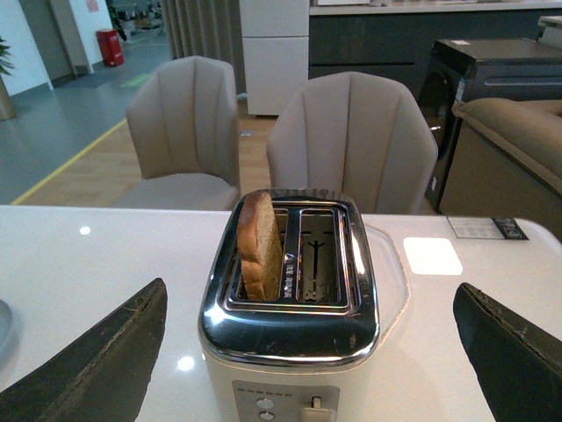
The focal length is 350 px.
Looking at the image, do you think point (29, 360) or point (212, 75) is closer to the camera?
point (29, 360)

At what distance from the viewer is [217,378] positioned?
0.926 feet

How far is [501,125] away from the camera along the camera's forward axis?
1344 mm

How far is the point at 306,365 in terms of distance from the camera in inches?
10.04

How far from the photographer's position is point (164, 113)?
56.83 inches

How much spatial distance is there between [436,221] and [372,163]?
0.43 m

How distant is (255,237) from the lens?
1.063 ft

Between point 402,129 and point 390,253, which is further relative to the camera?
point 402,129

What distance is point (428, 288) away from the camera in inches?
22.38

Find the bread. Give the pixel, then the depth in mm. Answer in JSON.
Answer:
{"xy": [261, 246], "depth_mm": 334}

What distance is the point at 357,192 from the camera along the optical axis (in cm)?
117.3

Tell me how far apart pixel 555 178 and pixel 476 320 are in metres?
1.27

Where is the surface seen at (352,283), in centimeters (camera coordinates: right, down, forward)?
(6.5, 6.2, 31.6)

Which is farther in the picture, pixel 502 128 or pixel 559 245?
pixel 502 128

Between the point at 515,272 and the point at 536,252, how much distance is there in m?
0.09

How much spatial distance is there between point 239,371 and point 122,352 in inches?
8.22

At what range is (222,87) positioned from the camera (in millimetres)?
1329

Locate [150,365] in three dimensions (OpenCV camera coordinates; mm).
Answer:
(-34, 39, 90)

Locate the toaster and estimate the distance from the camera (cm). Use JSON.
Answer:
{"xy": [290, 338], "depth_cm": 26.7}
